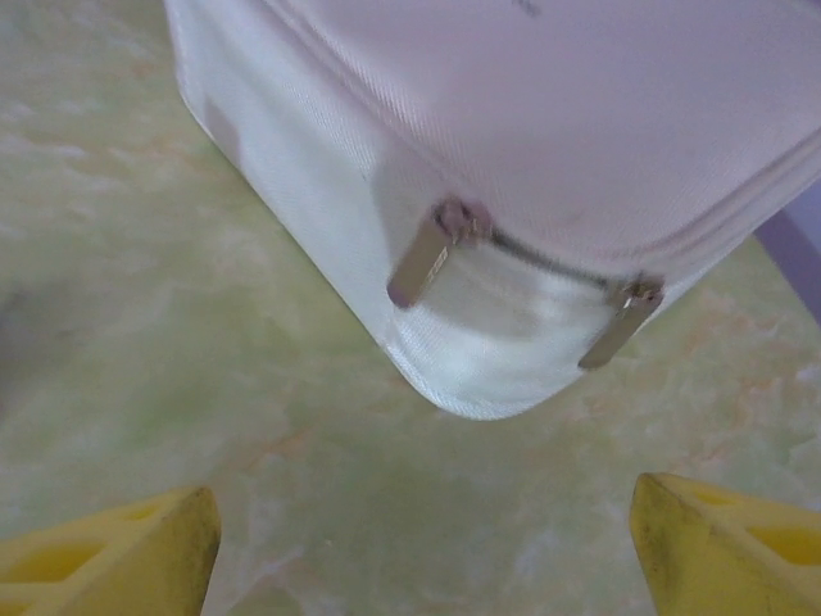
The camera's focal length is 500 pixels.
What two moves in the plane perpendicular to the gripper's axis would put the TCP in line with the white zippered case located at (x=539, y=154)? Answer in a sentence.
To center the white zippered case located at (x=539, y=154) on the tool axis, the gripper moves 3.2 centimetres right and 5.3 centimetres up.
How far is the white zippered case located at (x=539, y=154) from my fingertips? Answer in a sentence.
The distance from the fingertips to the white zippered case located at (x=539, y=154) is 9.5 centimetres.
